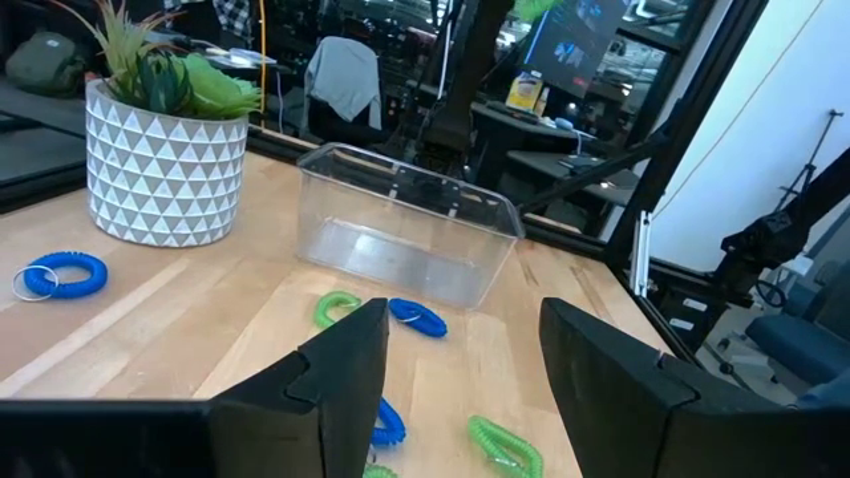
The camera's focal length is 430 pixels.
Suppose the image is a map with north at the bottom. Is the blue coil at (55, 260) north of the potted plant?
A. yes
B. no
A
If the image is revealed gradually from the bottom up, which of the blue coil or the potted plant appears first?
A. the blue coil
B. the potted plant
A
To get the potted plant farther from the gripper, should someone slide it left or right in the camera image?
A. right
B. left
B
